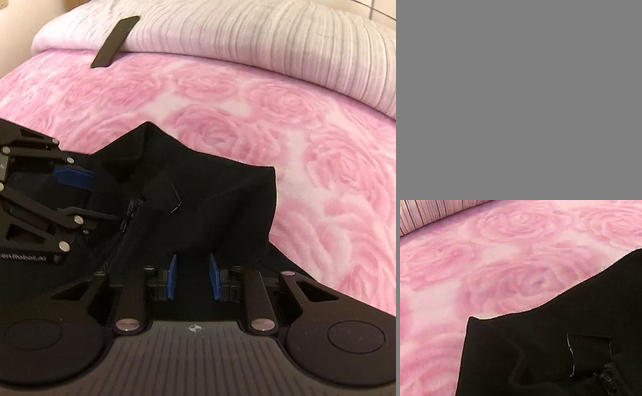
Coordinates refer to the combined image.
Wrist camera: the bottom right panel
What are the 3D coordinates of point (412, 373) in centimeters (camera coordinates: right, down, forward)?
(-8.7, 5.5, 19.9)

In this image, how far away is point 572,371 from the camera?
15.9cm

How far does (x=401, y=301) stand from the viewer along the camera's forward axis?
0.881 ft

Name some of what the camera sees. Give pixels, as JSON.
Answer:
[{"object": "black garment", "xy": [568, 338]}]

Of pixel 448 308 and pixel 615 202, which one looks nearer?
pixel 448 308

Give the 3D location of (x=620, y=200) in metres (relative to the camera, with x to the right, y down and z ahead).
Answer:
(0.144, -0.156, 0.381)

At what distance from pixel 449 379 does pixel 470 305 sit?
0.077 meters

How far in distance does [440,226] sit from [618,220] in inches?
9.14

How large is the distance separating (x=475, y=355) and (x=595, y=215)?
268mm

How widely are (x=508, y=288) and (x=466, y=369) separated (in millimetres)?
112

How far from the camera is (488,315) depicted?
23.0 centimetres

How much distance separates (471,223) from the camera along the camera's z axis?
1.154 ft

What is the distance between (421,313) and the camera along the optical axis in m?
0.248

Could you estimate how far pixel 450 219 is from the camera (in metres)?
0.361

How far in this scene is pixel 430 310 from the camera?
0.821 ft

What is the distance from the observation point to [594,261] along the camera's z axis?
0.892 ft

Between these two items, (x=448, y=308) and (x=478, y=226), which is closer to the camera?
(x=448, y=308)
